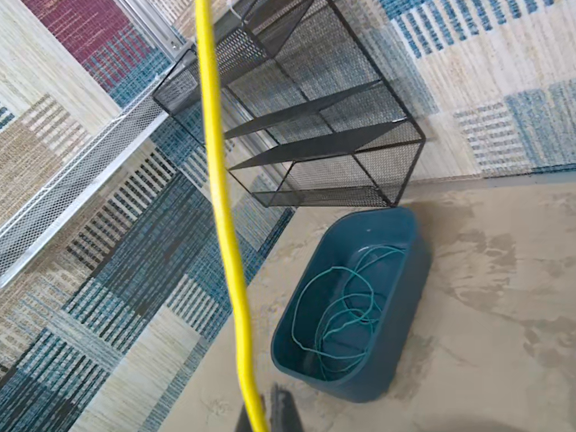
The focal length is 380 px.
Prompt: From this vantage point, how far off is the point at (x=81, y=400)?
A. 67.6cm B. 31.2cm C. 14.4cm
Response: A. 67.6cm

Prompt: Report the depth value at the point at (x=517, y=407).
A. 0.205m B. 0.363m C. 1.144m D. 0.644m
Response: B. 0.363m

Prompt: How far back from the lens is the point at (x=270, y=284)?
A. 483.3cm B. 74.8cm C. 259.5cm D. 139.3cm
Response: B. 74.8cm

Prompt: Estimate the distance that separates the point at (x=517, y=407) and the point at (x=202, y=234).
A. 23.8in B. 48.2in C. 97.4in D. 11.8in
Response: A. 23.8in

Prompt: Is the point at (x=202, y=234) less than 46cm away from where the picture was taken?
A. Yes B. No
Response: B. No

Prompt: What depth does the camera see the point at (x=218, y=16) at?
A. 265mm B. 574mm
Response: B. 574mm

